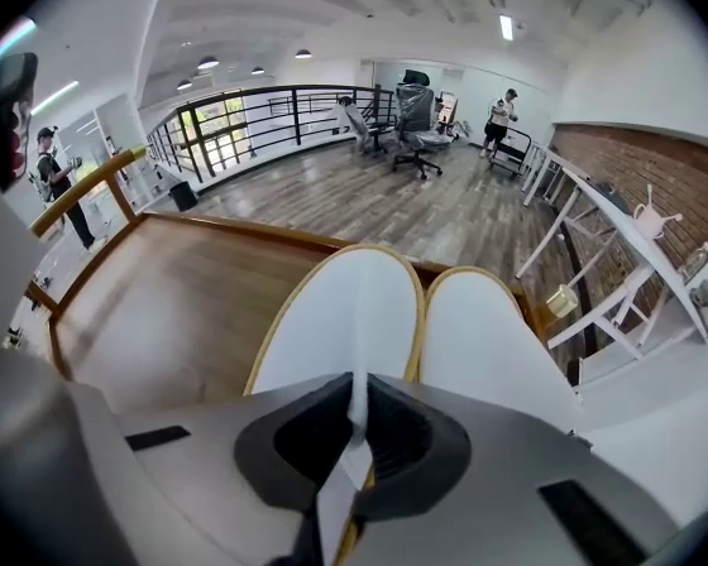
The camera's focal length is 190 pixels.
Quick one: the point at column 532, row 273 or the point at column 291, row 169, which is farther out from the camera? Answer in a sentence.
Answer: The point at column 291, row 169 is the farther one.
How far is the point at column 486, row 268 away from the point at column 344, row 226? Tell me briefly.
Answer: Best guess: 103 cm.
From the camera, how far is the point at column 516, row 258? Answer in a sentence.
Answer: The point at column 516, row 258 sits about 120 cm away.
depth from camera for the point at column 486, row 268
Tell me briefly.
Answer: Around 112 cm.
Can you estimate how far the point at column 310, row 212 is from the point at column 532, row 273? Answer in a sentence.
Answer: It comes to 179 cm.
